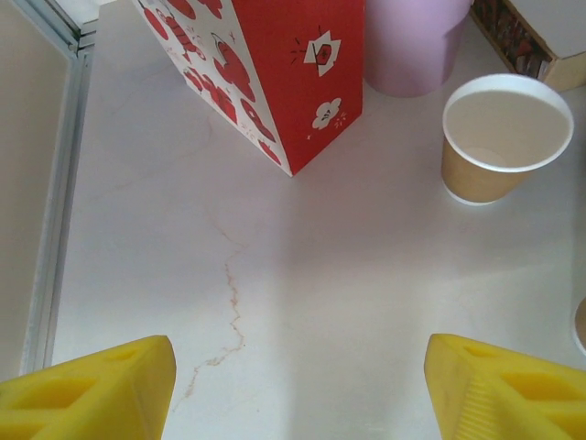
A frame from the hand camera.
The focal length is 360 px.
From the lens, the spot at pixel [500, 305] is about 30.2 centimetres away.
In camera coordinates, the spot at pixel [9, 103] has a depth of 47.0 centimetres.
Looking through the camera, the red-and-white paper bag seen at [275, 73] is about 26.3 centimetres away.
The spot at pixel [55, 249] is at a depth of 43.5 centimetres.
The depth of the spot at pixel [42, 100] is 52.6 centimetres.
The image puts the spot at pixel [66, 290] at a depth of 39.2 centimetres.
